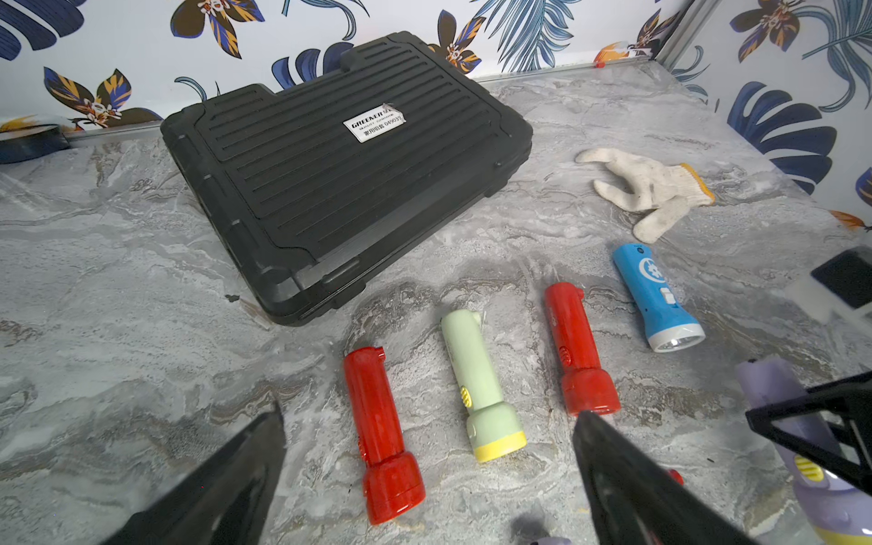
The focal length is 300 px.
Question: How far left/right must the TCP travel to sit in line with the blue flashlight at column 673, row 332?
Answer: About 24.5 centimeters to the right.

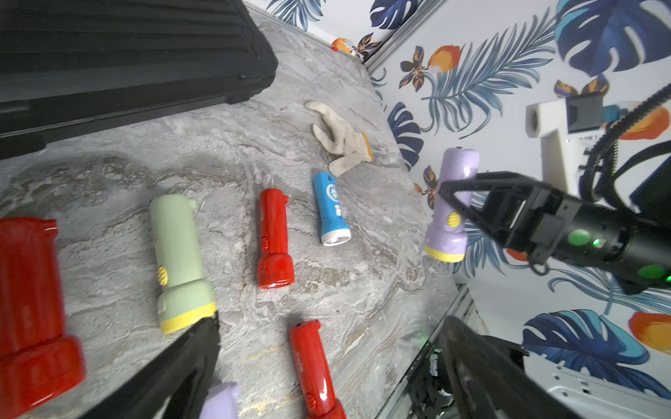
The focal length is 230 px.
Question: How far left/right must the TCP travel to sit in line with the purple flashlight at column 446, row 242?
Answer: About 13.6 centimeters to the right.

